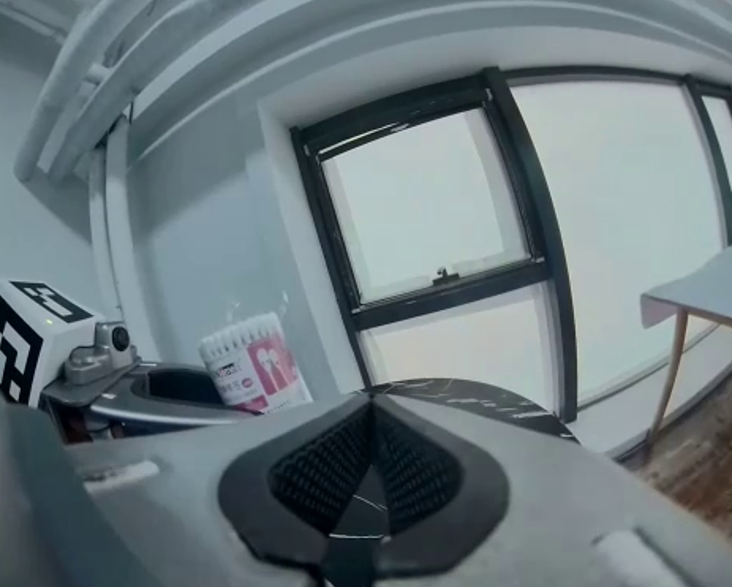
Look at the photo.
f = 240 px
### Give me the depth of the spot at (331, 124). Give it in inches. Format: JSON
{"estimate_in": 34.9}

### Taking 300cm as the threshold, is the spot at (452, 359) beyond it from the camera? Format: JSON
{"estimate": false}

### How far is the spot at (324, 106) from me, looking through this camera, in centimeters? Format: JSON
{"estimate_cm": 80.3}

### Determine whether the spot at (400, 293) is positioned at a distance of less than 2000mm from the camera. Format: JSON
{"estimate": true}

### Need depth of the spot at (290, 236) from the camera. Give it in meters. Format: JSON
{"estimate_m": 0.720}

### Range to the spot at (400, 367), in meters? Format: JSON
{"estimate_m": 1.090}

